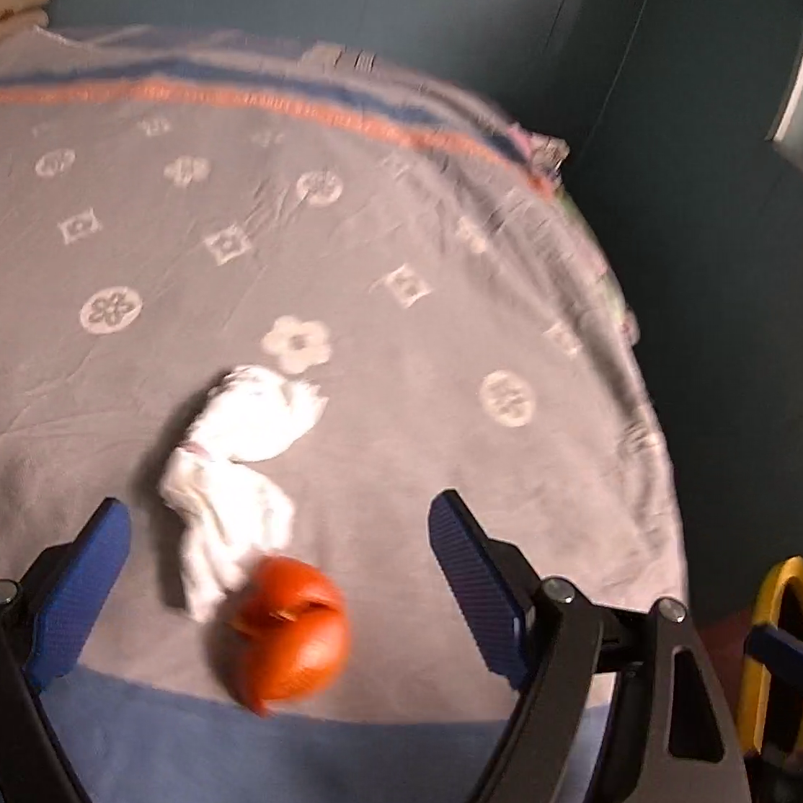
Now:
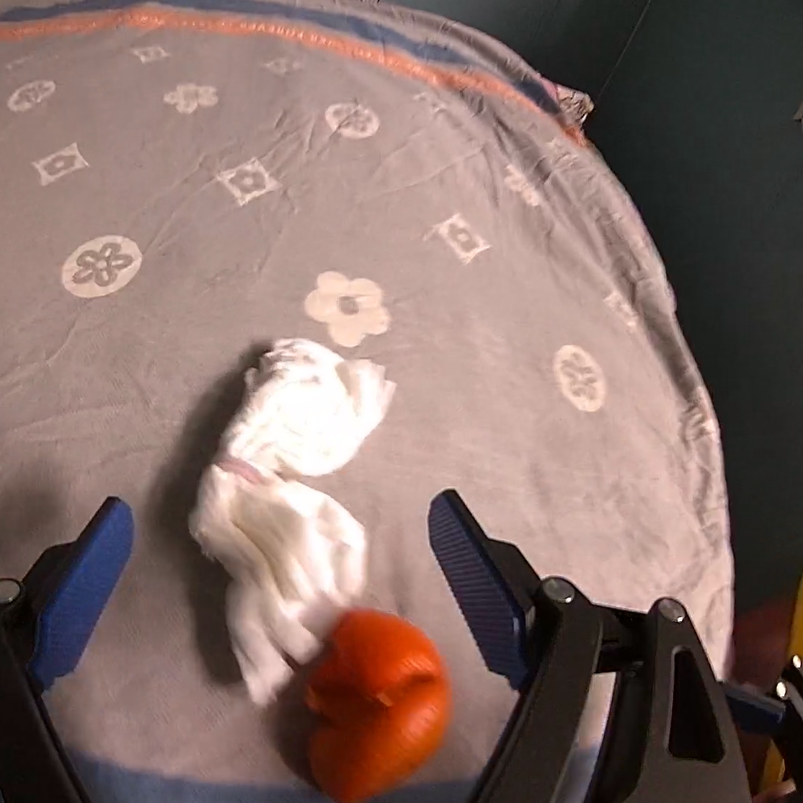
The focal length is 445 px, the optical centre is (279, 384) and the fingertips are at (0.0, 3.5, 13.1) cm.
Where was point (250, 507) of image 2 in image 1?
[204, 478]
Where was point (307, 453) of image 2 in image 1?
[249, 445]
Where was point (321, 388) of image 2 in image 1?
[263, 399]
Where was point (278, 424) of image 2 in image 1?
[227, 423]
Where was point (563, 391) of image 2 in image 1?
[488, 409]
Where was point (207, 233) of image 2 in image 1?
[193, 287]
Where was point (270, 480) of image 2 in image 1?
[219, 461]
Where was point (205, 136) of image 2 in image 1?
[196, 205]
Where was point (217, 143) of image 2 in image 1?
[206, 211]
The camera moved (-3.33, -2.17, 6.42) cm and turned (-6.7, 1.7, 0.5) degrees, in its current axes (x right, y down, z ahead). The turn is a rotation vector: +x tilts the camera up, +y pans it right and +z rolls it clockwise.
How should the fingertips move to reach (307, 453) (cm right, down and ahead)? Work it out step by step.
In image 1: (249, 445)
Lens distortion: small
With the camera's turn undone = (249, 445) rotated by (6.7, -1.7, -0.5) degrees = (236, 393)
Parallax in x = 236 - 307 = -71 px
Pixels from centre = 236 - 279 = -43 px
Depth = (focal length * move right - pixels from centre * move ahead) / parallax = (445 * (-3.33) - (-43) * 6.42) / (-71) = (-1481.85 - (-276.06)) / (-71) = -1205.79 / (-71) = 17.0 cm
Right of the camera = (x - centre x) * depth / focal length = (307 - 279) * 17.0 / 445 = 1.1 cm
Down from the camera = (y - centre y) * depth / focal length = (453 - 384) * 17.0 / 445 = 2.6 cm
From the fingertips = (right, down, depth) - fingertips = (1.1, 2.6, 17.0) - (0.0, 3.5, 13.1) = (1.1, -0.9, 3.9) cm
Between the fingers? no
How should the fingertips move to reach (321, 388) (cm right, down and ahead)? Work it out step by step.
In image 1: (263, 399)
Lens distortion: small
With the camera's turn undone = (263, 399) rotated by (6.7, -1.7, -0.5) degrees = (250, 347)
Parallax in x = 250 - 321 = -71 px
Pixels from centre = 250 - 279 = -29 px
Depth = (focal length * move right - pixels from centre * move ahead) / parallax = (445 * (-3.33) - (-29) * 6.42) / (-71) = (-1481.85 - (-186.18)) / (-71) = -1295.67 / (-71) = 18.2 cm
Right of the camera = (x - centre x) * depth / focal length = (321 - 279) * 18.2 / 445 = 1.7 cm
Down from the camera = (y - centre y) * depth / focal length = (388 - 384) * 18.2 / 445 = 0.2 cm
From the fingertips = (right, down, depth) - fingertips = (1.7, 0.2, 18.2) - (0.0, 3.5, 13.1) = (1.7, -3.3, 5.1) cm
Between the fingers? no
